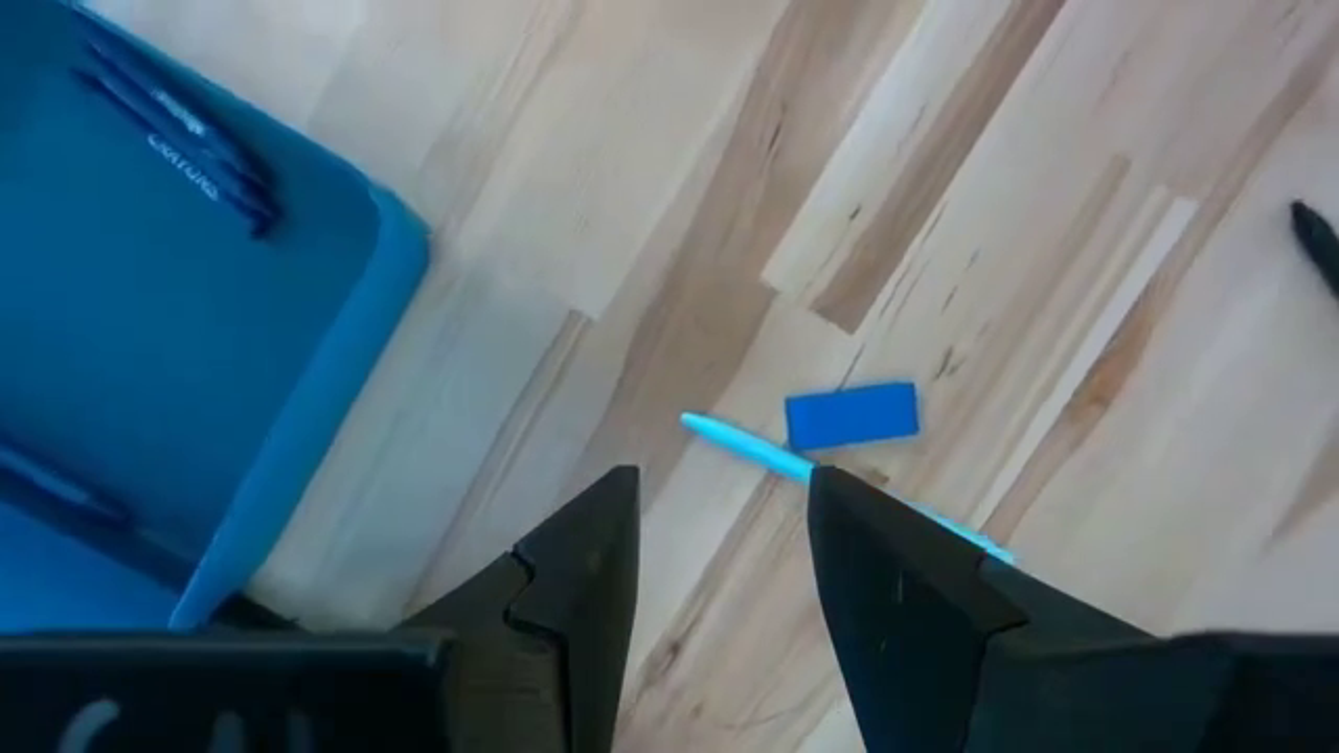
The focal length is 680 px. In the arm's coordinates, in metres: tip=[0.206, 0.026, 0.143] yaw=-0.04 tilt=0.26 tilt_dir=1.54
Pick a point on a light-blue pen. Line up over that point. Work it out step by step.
Light-blue pen: pixel (708, 427)
Where the gripper would land: (702, 395)
Error right in the picture ≈ 0.003 m
Error up in the picture ≈ -0.013 m
Picture right, in the arm's axes = (cos(yaw), sin(yaw)) = (cos(-0.04), sin(-0.04)) = (0.999, -0.040)
Picture up, in the arm's axes = (-sin(yaw), cos(yaw)) = (0.040, 0.999)
Move = error right × picture right + error up × picture up = 0.003 × (0.999, -0.040) + (-0.013) × (0.040, 0.999) = (0.002, -0.013) m
Target = tip + move = (0.206, 0.026) + (0.002, -0.013) = (0.208, 0.013) m
Length of the move = √(0.002² + (-0.013)²) = 0.013 m
Lined up already (within 0.02 m)? 0.013 < 0.02, so yes
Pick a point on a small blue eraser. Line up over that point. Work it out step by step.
Small blue eraser: pixel (867, 415)
Where the gripper would land: (702, 395)
Error right in the picture ≈ 0.065 m
Error up in the picture ≈ -0.007 m
Picture right, in the arm's axes = (cos(yaw), sin(yaw)) = (cos(-0.04), sin(-0.04)) = (0.999, -0.040)
Picture up, in the arm's axes = (-sin(yaw), cos(yaw)) = (0.040, 0.999)
Move = error right × picture right + error up × picture up = 0.065 × (0.999, -0.040) + (-0.007) × (0.040, 0.999) = (0.065, -0.010) m
Target = tip + move = (0.206, 0.026) + (0.065, -0.010) = (0.271, 0.016) m
Length of the move = √(0.065² + (-0.010)²) = 0.066 m
Lined up already (within 0.02 m)? 0.066 ≥ 0.02, so no
